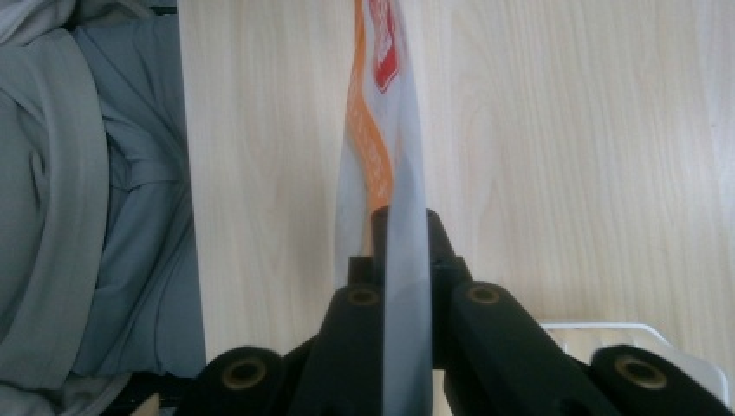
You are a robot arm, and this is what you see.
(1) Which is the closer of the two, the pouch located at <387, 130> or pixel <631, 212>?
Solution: the pouch located at <387, 130>
